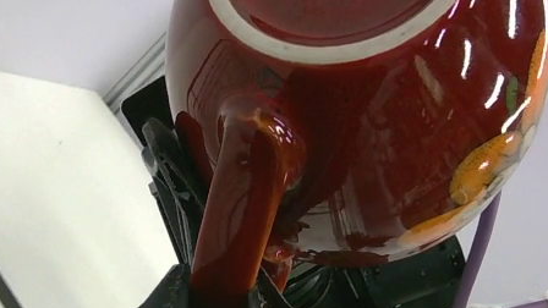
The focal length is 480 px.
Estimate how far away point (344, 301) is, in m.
0.275
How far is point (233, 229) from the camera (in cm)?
10.9
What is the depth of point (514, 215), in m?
0.697
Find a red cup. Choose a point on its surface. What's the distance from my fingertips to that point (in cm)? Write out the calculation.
Where the fingertips would meet: at (217, 277), depth ~ 14.9 cm
Red cup: at (359, 65), depth ~ 10.0 cm
Forward = object depth - fingertip depth = 10.0 - 14.9 = -4.9 cm
Right of the fingertips ~ 2.9 cm
Down from the fingertips ~ -5.1 cm
Distance = sqrt(forward**2 + right**2 + down**2) = sqrt((-4.9)**2 + 2.9**2 + (-5.1)**2) = 7.6 cm
